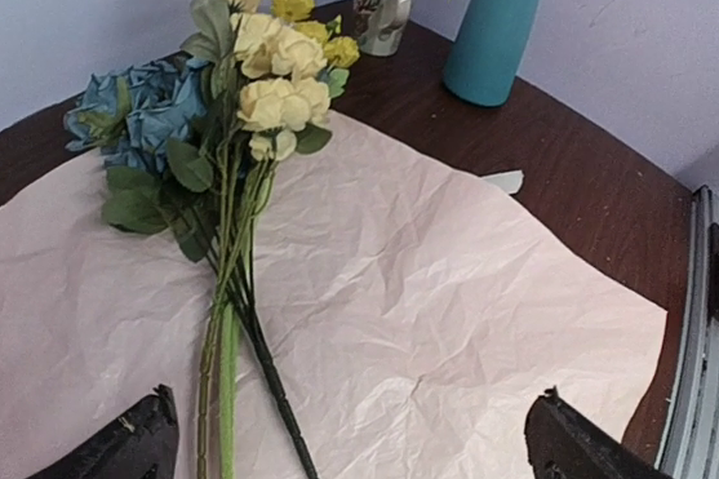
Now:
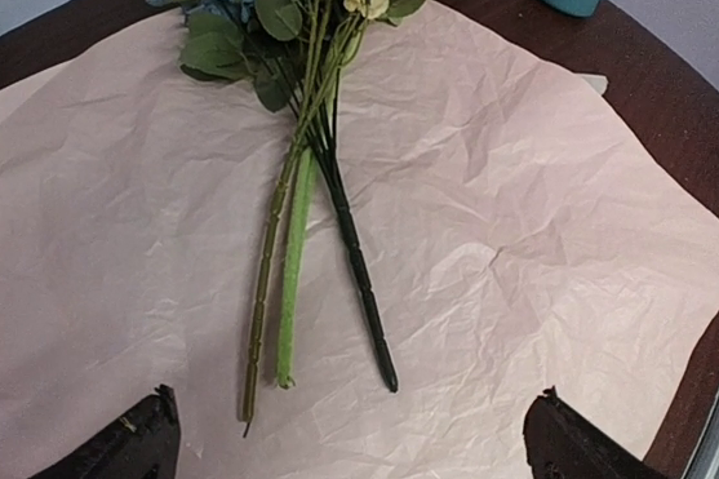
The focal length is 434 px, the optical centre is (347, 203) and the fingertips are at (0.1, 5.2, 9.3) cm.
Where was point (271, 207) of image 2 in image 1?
[201, 366]
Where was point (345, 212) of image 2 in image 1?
[269, 365]
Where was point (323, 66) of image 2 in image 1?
[237, 215]
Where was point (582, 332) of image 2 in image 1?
[507, 442]
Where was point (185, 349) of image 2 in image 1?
out of view
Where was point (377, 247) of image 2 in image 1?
[303, 393]
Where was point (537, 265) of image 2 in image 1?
[457, 389]
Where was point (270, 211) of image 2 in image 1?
[200, 369]
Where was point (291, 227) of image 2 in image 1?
[221, 385]
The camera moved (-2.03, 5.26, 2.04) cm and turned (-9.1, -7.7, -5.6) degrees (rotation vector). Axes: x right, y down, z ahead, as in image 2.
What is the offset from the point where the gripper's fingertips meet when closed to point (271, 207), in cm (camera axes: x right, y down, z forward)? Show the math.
In image 1: (201, 366)
Lens distortion: too large to triangulate
Depth ≈ 25.7 cm
Right of the camera = (x − centre x) × depth / focal length = (271 − 347) × 25.7 / 434 = -4.5 cm
Down from the camera = (y − centre y) × depth / focal length = (207 − 203) × 25.7 / 434 = 0.2 cm
Offset = (right, down, depth) − fingertips = (-4.5, 0.2, 25.7) − (0.1, 5.2, 9.3) = (-4.6, -5.0, 16.4) cm
Between the fingers? no
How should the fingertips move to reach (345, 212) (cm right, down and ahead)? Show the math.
In image 1: (269, 365)
Lens distortion: too large to triangulate
Depth ≈ 26.2 cm
Right of the camera = (x − centre x) × depth / focal length = (345 − 347) × 26.2 / 434 = -0.1 cm
Down from the camera = (y − centre y) × depth / focal length = (212 − 203) × 26.2 / 434 = 0.5 cm
Offset = (right, down, depth) − fingertips = (-0.1, 0.5, 26.2) − (0.1, 5.2, 9.3) = (-0.2, -4.7, 16.9) cm
Between the fingers? no
